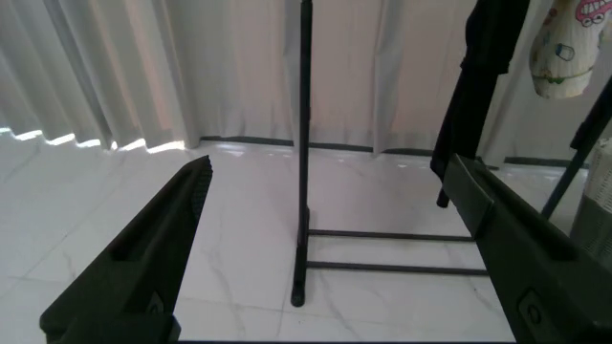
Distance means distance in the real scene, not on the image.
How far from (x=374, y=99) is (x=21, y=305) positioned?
57.35 inches

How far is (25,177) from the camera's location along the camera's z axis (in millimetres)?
1369

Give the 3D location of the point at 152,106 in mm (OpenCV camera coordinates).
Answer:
(-752, -334, 1507)

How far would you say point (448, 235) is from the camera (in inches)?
43.20

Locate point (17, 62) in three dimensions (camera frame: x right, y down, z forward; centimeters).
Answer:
(-136.1, -53.1, 143.5)

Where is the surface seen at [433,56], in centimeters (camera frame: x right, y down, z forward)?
(56.9, -52.1, 135.8)

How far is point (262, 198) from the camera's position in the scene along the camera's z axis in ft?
4.221

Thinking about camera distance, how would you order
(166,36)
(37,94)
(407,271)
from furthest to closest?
(37,94)
(166,36)
(407,271)

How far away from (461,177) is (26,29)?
1.837 m

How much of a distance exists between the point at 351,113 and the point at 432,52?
446 millimetres

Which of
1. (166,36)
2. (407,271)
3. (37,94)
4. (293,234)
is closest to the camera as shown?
(407,271)

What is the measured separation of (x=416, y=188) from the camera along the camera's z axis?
53.31 inches

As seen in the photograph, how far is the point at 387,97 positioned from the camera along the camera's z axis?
56.97 inches

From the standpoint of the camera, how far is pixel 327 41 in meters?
1.376

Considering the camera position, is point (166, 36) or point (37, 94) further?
point (37, 94)

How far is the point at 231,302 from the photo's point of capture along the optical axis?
88.5 centimetres

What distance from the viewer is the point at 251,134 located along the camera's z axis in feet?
5.381

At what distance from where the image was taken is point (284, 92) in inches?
58.01

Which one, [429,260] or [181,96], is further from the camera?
[181,96]

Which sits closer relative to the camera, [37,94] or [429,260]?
[429,260]

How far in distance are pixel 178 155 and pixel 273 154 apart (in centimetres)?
47.7

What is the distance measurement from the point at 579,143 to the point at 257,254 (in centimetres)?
96.0

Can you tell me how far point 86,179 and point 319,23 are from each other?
124.2 cm
